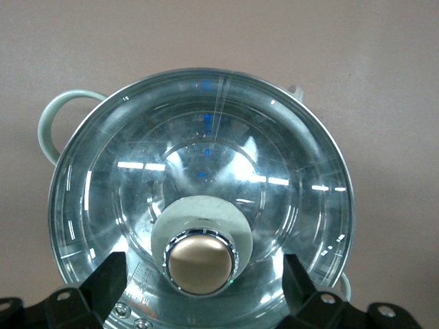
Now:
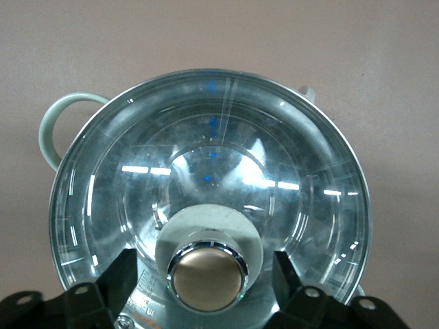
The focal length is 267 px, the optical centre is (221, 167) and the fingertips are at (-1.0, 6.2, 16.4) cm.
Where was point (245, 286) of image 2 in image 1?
[235, 271]
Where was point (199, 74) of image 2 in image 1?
[193, 73]
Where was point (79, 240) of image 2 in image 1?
[77, 233]
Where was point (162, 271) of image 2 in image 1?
[157, 259]
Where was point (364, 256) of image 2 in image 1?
[347, 246]
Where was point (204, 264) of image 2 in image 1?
[197, 251]
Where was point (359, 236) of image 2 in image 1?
[345, 229]
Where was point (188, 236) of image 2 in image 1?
[182, 225]
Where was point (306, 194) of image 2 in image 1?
[295, 188]
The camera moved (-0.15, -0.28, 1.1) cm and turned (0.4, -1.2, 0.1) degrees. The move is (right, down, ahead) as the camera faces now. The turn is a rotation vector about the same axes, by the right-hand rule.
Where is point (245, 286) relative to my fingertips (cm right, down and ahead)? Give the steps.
In image 1: (235, 271)
Lens distortion: small
Corrected for the turn = (235, 271) rotated by (-0.4, 1.2, -0.1) degrees = (241, 273)
Parallax in y = 273 − 286 = -13 px
Pixels from centre = 273 − 167 = 106 px
Depth = (focal length × move down − pixels from centre × move ahead) / parallax = (267 × (-0.28) − 106 × 1.1) / (-13) = (-74.76 − 116.6) / (-13) = -191.36 / (-13) = 14.7 cm
Right of the camera = (x − centre x) × depth / focal length = (245 − 221) × 14.7 / 267 = 1.3 cm
Down from the camera = (y − centre y) × depth / focal length = (286 − 167) × 14.7 / 267 = 6.6 cm
Offset = (right, down, depth) − fingertips = (1.3, 6.6, 14.7) − (-1.0, 6.2, 16.4) = (2.3, 0.4, -1.7) cm
If I closed now, would that point be between the fingertips? maybe
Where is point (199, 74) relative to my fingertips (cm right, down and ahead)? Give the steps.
In image 1: (193, 73)
Lens distortion: small
Corrected for the turn = (193, 73) rotated by (-0.4, 1.2, -0.1) degrees = (199, 75)
Parallax in y = 75 − 74 = 1 px, too small to triangulate
Estimated depth ≈ 18.2 cm
Right of the camera = (x − centre x) × depth / focal length = (199 − 221) × 18.2 / 267 = -1.5 cm
Down from the camera = (y − centre y) × depth / focal length = (74 − 167) × 18.2 / 267 = -6.3 cm
Offset = (right, down, depth) − fingertips = (-1.5, -6.3, 18.2) − (-1.0, 6.2, 16.4) = (-0.5, -12.5, 1.8) cm
If I closed now, would that point be between the fingertips? no
